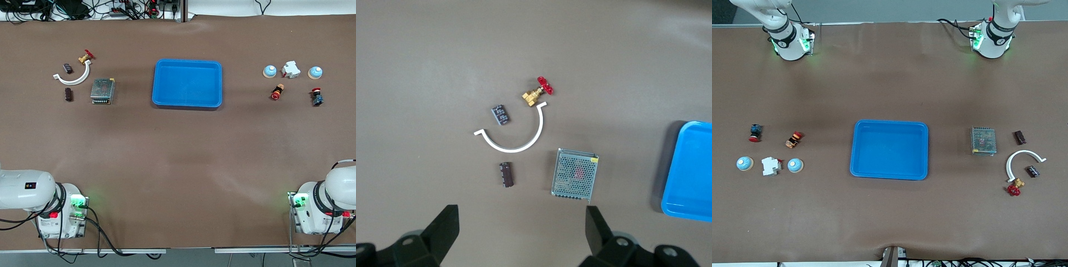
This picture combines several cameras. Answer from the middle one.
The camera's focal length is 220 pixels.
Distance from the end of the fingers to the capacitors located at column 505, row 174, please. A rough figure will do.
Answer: About 41 cm
